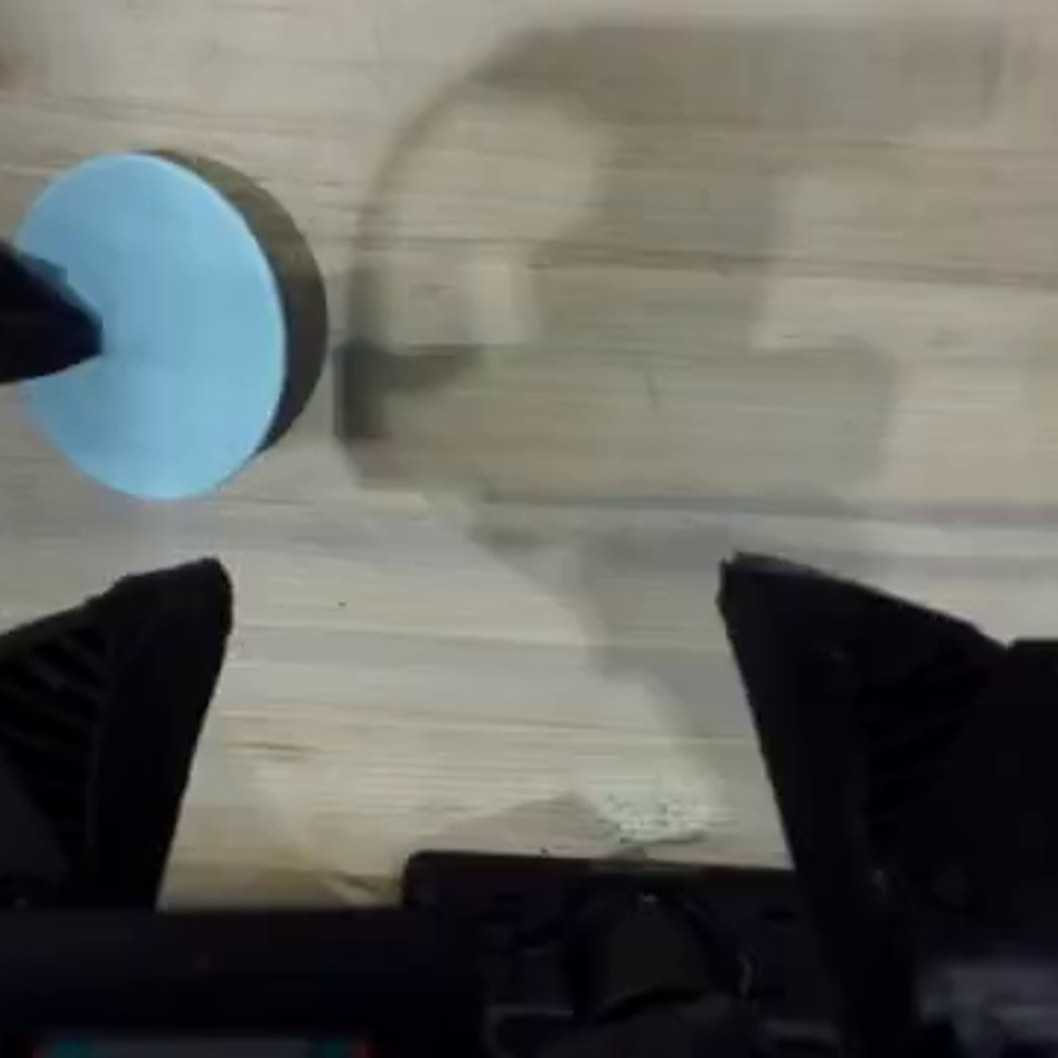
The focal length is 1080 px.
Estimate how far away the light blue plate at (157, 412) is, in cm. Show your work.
Actual size ≈ 11.4 cm
Edge pixels: (141, 156), (167, 499)
Size in the image = √((167 − 141)² + (499 − 156)²) = 344 px
Distance from the camera = focal length × actual size / size in the image = 1080 × 11.4 / 344 = 35.8 cm
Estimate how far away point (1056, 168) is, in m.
0.362
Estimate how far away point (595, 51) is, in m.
0.354
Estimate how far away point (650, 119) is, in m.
0.359
